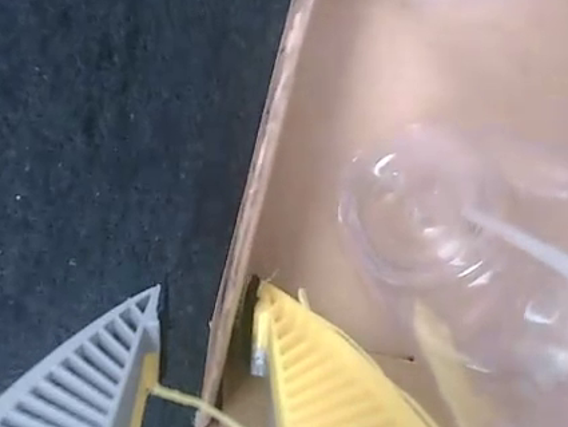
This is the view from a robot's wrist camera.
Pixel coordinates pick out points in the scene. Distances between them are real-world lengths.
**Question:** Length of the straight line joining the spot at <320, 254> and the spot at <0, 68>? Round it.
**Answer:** ~0.08 metres.

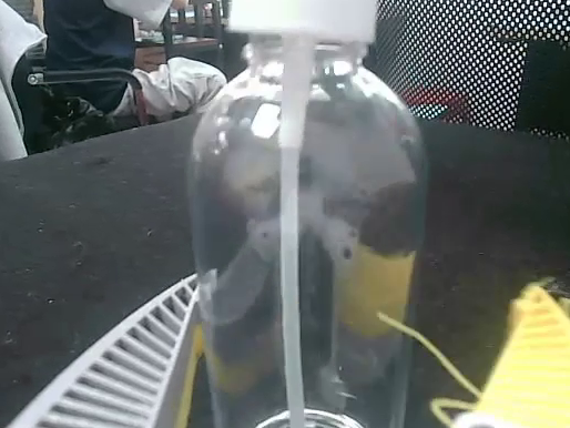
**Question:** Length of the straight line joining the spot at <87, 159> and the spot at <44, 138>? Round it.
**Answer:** ~1.48 metres.

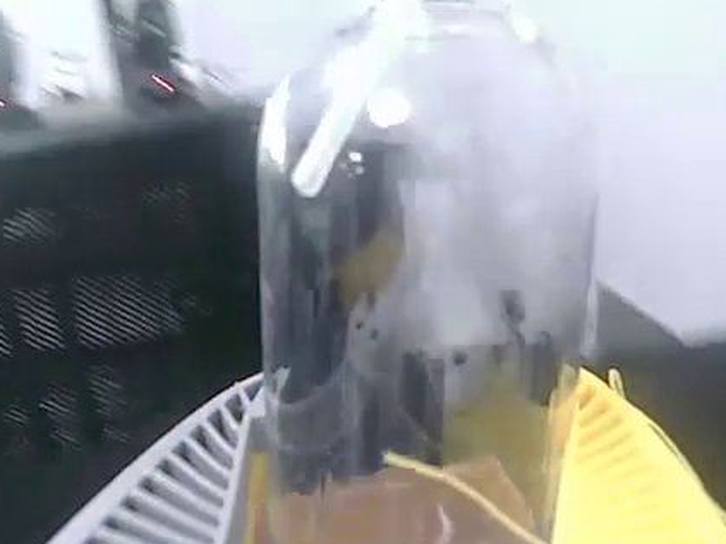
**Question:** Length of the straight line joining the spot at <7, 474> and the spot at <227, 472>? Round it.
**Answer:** ~0.45 metres.

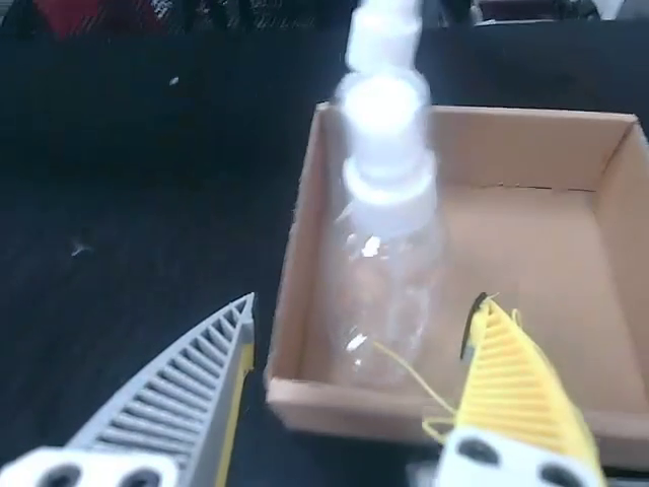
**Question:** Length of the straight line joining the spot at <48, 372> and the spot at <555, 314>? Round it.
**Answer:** ~0.24 metres.

